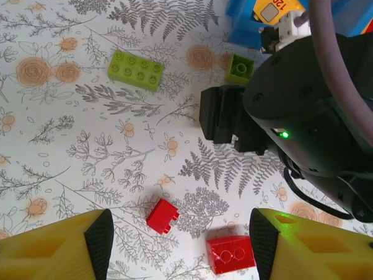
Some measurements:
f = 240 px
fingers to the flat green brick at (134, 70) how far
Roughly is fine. 0.24 m
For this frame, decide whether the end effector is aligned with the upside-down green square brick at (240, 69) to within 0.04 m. no
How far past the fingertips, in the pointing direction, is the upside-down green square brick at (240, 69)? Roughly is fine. 0.26 m
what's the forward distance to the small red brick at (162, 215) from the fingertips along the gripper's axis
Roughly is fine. 0.12 m
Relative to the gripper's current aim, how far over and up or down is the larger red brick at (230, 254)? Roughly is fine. right by 0.06 m and down by 0.17 m
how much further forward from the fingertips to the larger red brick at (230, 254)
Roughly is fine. 0.11 m
